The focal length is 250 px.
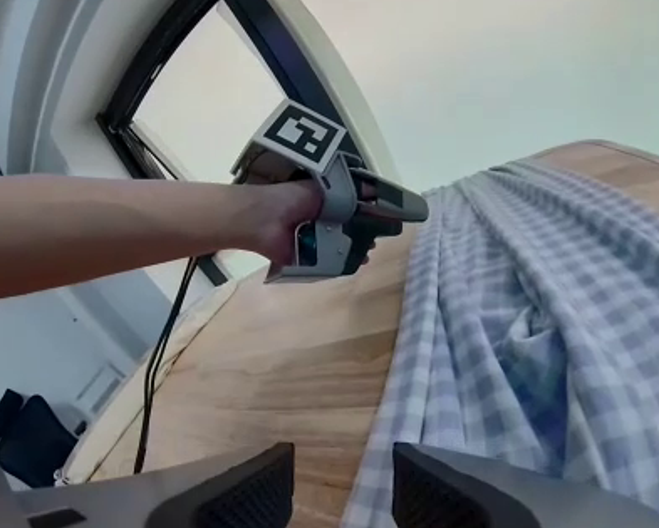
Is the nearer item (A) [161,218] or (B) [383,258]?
(A) [161,218]

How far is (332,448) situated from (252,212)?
0.185 meters

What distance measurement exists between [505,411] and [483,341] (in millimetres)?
49

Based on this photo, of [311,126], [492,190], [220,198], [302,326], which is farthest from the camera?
[492,190]

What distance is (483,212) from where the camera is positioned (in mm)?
293

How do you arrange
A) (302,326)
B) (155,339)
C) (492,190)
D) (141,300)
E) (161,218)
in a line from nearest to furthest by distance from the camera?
(161,218) → (302,326) → (492,190) → (141,300) → (155,339)

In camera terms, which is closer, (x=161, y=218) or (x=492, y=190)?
(x=161, y=218)

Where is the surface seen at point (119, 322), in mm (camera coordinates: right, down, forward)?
(-1361, 313, 1353)

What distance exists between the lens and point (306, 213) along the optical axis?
22.1 centimetres

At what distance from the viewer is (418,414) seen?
0.407 feet

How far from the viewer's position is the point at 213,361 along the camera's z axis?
361 millimetres

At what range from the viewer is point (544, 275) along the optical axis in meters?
0.129

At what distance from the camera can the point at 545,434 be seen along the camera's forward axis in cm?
7.6

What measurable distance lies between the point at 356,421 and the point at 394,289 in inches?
6.08

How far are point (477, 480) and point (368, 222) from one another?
237mm

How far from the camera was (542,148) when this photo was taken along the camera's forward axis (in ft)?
2.250

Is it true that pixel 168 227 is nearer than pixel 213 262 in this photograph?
Yes

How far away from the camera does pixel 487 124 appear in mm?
724

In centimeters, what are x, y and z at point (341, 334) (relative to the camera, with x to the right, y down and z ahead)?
(1.1, 7.0, 24.5)

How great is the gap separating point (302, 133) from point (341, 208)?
75 millimetres

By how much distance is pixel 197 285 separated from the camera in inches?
47.58

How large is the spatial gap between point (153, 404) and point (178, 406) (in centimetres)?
12.3

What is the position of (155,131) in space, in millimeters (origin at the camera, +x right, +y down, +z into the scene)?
(-857, -695, 1111)
